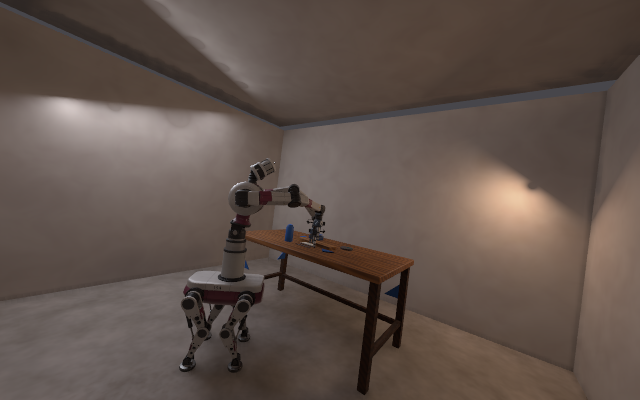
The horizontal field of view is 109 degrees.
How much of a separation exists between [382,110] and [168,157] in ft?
9.66

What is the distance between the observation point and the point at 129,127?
2562 millimetres

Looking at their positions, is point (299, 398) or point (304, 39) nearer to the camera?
point (299, 398)

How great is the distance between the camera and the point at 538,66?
2.00 metres

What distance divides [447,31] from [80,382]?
3.34m

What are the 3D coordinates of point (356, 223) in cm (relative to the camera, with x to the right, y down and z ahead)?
(53.0, 34.1, 331.9)

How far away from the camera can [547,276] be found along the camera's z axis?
2110 millimetres

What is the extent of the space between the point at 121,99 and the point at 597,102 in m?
4.62

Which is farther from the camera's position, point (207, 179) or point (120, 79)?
point (207, 179)

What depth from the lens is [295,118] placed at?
4.07 meters

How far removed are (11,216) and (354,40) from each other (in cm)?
334.0

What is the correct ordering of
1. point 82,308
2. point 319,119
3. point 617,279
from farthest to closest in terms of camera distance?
1. point 319,119
2. point 82,308
3. point 617,279

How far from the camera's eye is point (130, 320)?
1941 mm

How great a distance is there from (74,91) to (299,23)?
2.27m

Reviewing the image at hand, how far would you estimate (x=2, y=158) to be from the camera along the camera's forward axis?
1926 mm

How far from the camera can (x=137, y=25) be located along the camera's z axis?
2.10 metres

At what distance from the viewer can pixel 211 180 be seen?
335.9 cm

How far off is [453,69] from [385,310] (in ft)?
8.73

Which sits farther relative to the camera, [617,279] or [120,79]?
[120,79]

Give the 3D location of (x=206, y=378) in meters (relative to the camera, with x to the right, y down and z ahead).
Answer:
(-0.720, 1.132, 1.450)

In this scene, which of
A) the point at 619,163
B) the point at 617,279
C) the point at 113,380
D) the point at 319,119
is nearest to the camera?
the point at 113,380

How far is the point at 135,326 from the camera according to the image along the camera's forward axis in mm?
1871

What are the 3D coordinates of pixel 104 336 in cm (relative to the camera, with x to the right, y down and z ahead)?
(-161.4, 102.2, 171.3)
